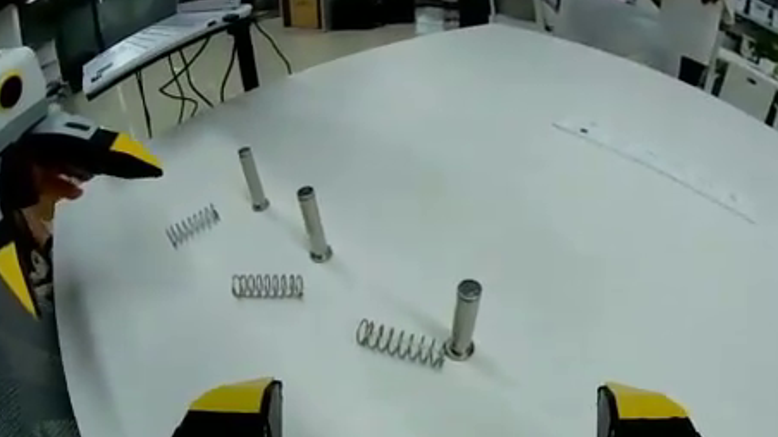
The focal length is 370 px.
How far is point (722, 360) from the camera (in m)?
0.19
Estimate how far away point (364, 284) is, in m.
0.24
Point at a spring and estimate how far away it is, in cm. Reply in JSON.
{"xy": [405, 344], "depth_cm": 20.9}
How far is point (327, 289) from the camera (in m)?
0.24
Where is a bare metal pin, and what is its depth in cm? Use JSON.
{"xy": [259, 202], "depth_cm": 29.5}
